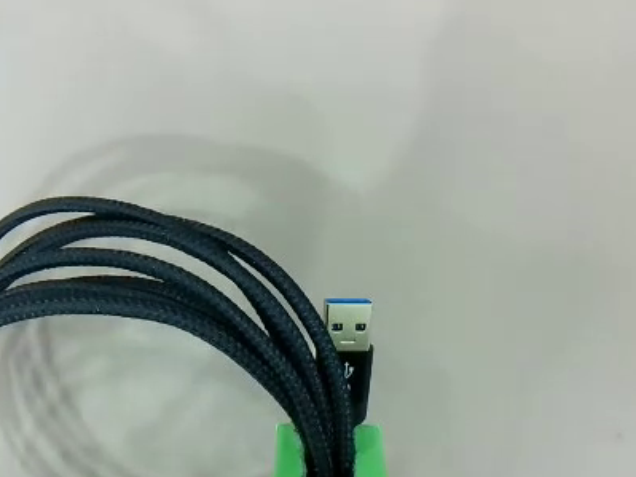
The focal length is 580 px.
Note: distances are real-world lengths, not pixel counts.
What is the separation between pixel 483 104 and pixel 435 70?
17 millimetres

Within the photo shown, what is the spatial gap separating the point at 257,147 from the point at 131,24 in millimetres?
54

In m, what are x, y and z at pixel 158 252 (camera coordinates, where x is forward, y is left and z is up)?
(0.169, 0.048, -0.004)

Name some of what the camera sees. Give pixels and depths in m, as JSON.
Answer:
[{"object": "USB plug", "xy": [351, 327], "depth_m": 0.170}]

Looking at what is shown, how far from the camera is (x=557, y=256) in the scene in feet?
0.551

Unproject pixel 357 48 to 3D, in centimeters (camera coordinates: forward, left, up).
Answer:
(15.6, -1.1, 5.3)

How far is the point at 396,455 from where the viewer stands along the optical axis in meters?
0.190

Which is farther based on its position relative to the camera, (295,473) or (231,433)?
(231,433)

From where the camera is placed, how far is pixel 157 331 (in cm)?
18.3

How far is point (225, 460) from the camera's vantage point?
0.194 m

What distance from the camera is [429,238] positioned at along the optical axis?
0.169m

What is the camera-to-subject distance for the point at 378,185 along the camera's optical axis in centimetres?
16.6

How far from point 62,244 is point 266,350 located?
0.061 meters

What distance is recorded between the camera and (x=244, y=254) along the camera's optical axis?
0.131 metres

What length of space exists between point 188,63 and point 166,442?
0.130 meters

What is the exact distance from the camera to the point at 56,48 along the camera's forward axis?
0.160 metres

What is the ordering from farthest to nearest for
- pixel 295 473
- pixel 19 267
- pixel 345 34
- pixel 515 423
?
1. pixel 515 423
2. pixel 345 34
3. pixel 19 267
4. pixel 295 473

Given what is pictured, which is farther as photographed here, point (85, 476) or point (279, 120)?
point (85, 476)
